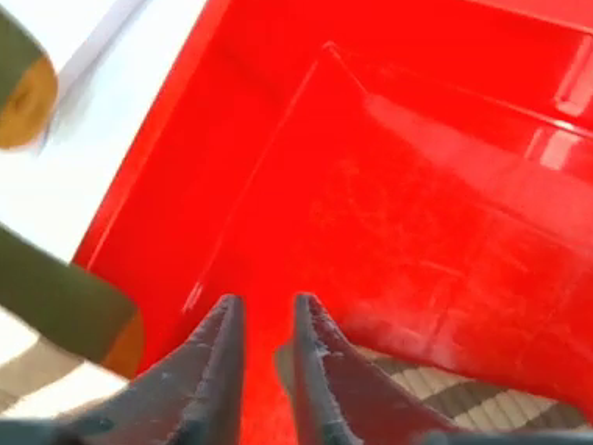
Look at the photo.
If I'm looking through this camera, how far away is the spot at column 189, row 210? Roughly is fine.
30 cm.
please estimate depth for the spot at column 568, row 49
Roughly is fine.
22 cm.
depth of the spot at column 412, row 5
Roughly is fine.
24 cm.
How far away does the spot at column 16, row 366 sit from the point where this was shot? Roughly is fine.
23 cm.
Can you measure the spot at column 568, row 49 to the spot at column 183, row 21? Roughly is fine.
25 cm.
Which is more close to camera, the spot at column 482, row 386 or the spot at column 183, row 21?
The spot at column 482, row 386.
